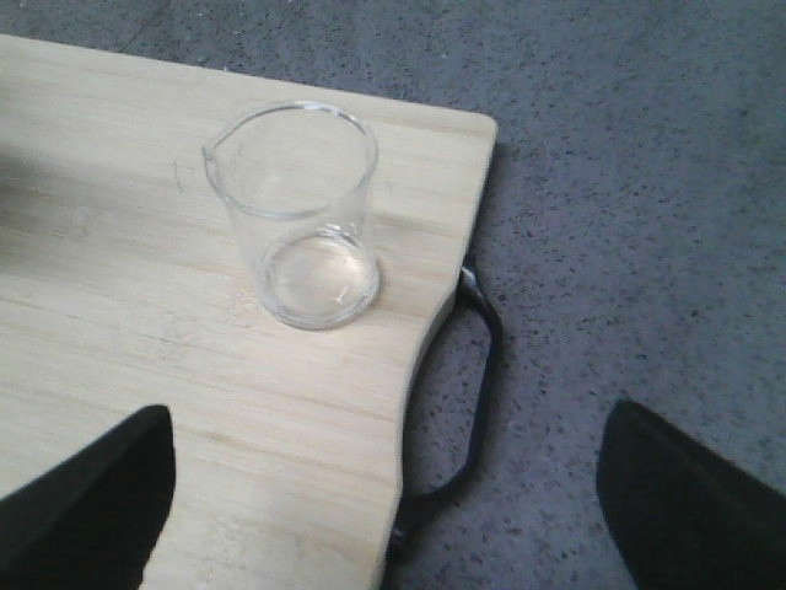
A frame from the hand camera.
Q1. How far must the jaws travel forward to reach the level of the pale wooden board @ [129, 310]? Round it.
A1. 10 centimetres from the fingertips.

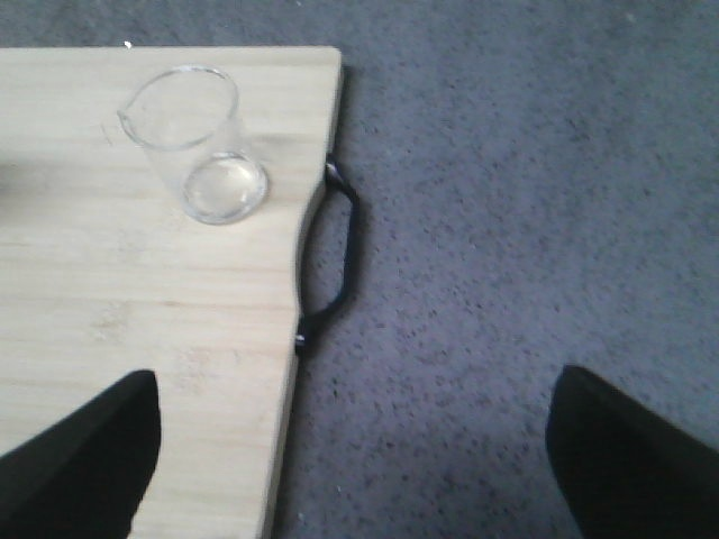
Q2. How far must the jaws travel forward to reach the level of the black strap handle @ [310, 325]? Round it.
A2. 12 centimetres from the fingertips.

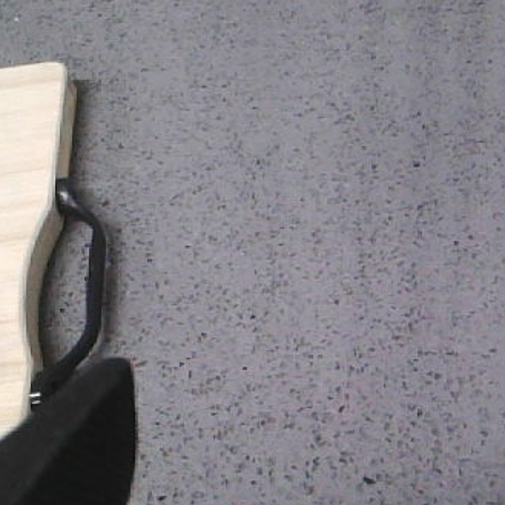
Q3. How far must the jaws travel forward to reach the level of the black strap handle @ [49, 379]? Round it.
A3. 14 centimetres from the fingertips.

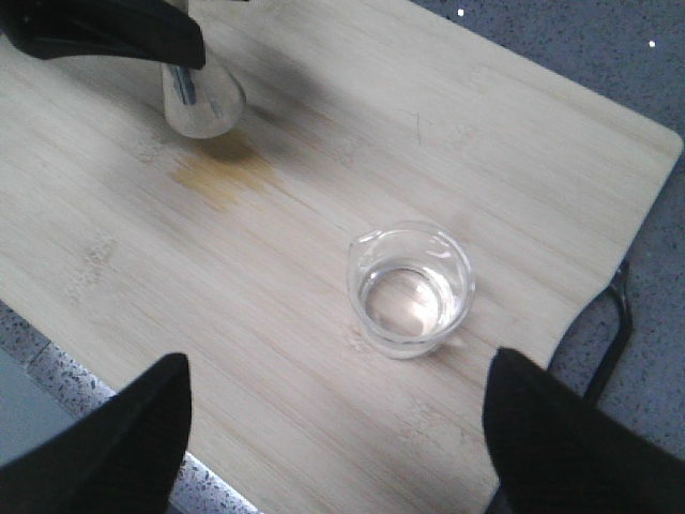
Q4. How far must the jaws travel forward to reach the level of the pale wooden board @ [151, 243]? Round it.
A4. 16 centimetres from the fingertips.

